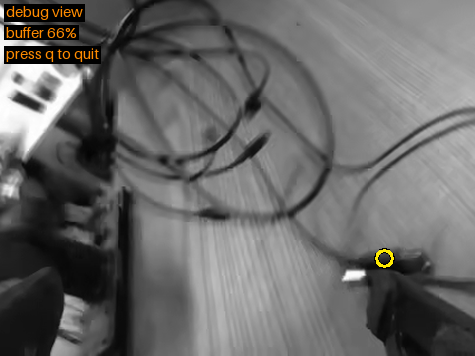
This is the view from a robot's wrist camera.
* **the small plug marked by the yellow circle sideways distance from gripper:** right: 0.106 metres
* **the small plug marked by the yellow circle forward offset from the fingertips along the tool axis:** 0.115 metres
